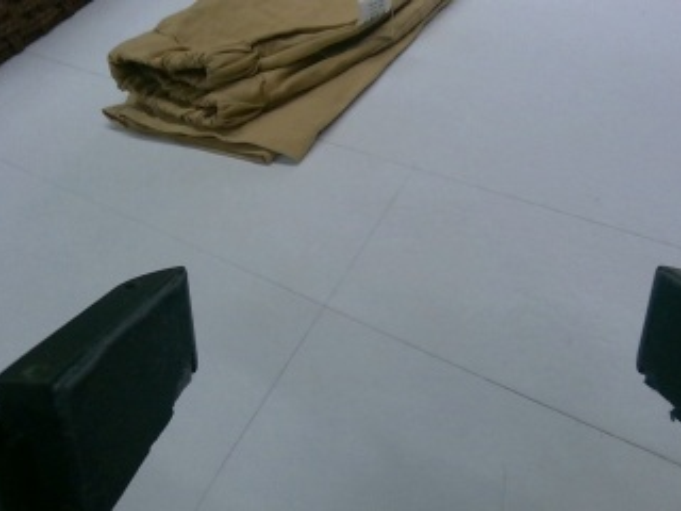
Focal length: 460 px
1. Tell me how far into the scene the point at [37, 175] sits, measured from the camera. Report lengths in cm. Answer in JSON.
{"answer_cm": 29.8}
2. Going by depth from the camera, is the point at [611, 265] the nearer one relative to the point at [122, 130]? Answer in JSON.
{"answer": true}
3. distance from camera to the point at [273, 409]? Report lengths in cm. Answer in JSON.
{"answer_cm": 18.9}
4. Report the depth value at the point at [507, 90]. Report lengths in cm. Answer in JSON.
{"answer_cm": 27.2}
